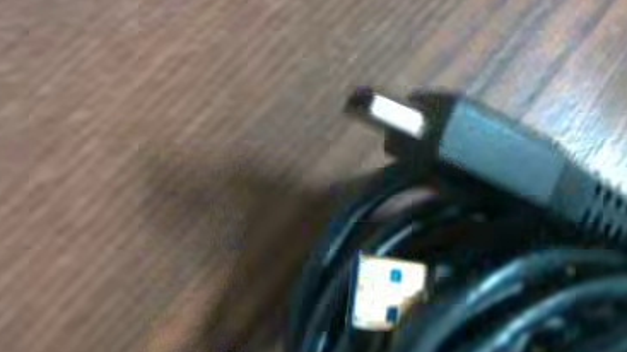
Q1. If a divider is placed between the blue-tongued plug @ [386, 293] and the black-shelled plug @ [494, 147], on which side of it in the image does the black-shelled plug @ [494, 147] end up, left or right?
A: left
B: right
A1. B

Q2. If the black-shelled plug @ [494, 147] were nudged slightly to the right from the camera's view, would the black-shelled plug @ [494, 147] and the blue-tongued plug @ [386, 293] end up further apart or closer together?
A: further apart
B: closer together
A2. A

